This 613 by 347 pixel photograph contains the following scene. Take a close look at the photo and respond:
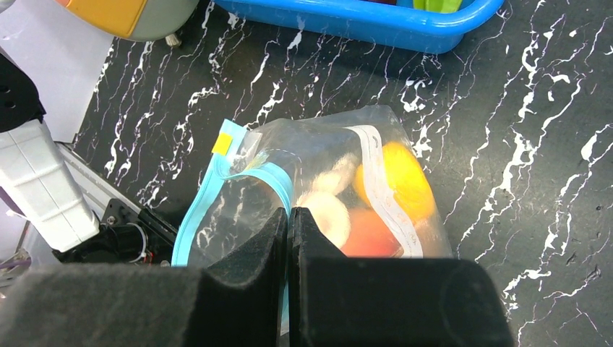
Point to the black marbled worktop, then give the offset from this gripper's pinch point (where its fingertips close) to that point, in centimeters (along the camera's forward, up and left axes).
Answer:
(542, 181), offset (17.6, 1.3, -25.6)

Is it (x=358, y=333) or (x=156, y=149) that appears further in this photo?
(x=156, y=149)

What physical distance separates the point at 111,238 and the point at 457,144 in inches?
18.86

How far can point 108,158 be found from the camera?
1.911 feet

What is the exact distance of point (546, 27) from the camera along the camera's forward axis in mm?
333

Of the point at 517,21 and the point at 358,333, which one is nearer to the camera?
the point at 358,333

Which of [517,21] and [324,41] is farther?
[324,41]

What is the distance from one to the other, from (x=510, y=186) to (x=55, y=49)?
760 millimetres

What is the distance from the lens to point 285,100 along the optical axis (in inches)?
17.60

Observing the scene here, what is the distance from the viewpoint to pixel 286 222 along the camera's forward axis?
13.6 cm

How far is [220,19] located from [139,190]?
31.9cm

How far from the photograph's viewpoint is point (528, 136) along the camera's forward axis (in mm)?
333

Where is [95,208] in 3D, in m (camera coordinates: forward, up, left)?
(0.588, -0.060, 0.400)

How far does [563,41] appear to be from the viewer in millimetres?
327

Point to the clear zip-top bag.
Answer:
[318,144]

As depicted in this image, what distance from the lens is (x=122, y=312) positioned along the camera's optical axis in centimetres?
3.1

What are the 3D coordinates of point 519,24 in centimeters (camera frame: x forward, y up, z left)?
(34.3, 16.9, -23.5)

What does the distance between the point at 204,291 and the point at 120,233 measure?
0.524 metres

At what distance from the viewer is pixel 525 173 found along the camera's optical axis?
13.07 inches
